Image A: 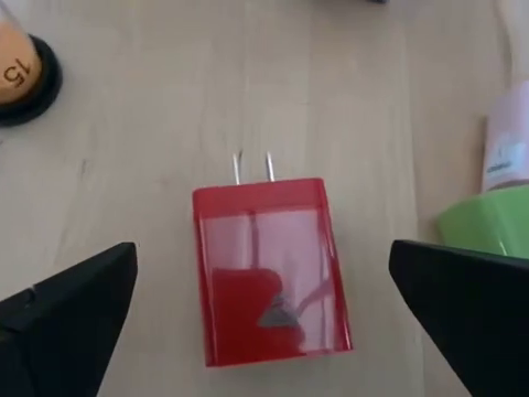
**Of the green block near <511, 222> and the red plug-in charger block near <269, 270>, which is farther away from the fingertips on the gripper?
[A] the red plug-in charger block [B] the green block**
[B]

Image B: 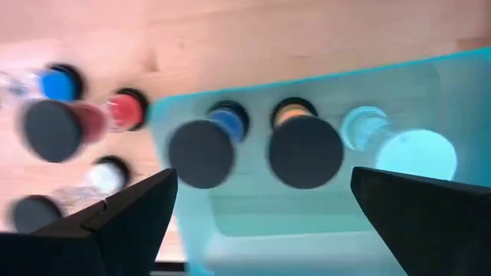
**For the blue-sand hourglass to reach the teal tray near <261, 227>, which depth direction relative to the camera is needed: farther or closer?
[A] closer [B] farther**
[B]

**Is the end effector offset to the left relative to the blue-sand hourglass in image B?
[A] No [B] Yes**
[B]

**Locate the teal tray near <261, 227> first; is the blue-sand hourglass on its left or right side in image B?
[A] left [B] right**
[B]

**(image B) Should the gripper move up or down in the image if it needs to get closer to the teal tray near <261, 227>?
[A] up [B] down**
[B]

